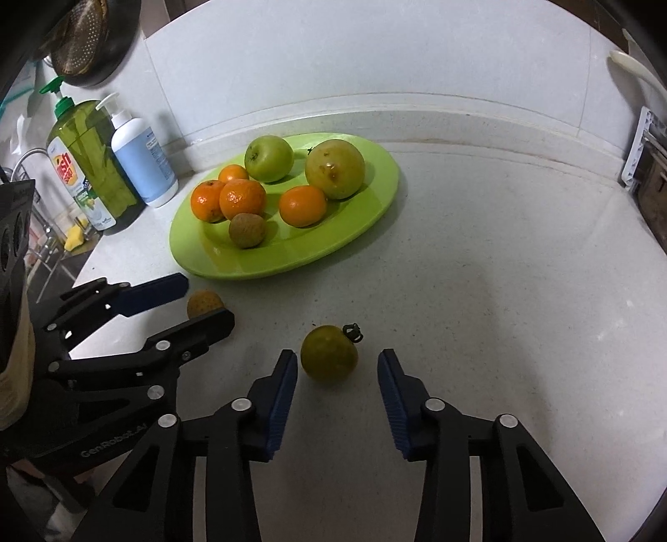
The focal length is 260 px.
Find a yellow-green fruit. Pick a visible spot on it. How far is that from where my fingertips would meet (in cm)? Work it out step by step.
Where the fingertips would meet: pixel (339, 357), depth ≈ 12.9 cm
Yellow-green fruit: pixel (329, 356), depth ≈ 11.4 cm
Ahead = object depth − fingertip depth = 11.4 − 12.9 = -1.5 cm
Right of the fingertips ≈ -0.4 cm
Down from the fingertips ≈ -0.5 cm
Distance = √(ahead² + right² + down²) = √((-1.5)² + (-0.4)² + (-0.5)²) = 1.6 cm
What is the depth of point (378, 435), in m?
0.11
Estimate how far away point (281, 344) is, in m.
0.15
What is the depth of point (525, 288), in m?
0.14
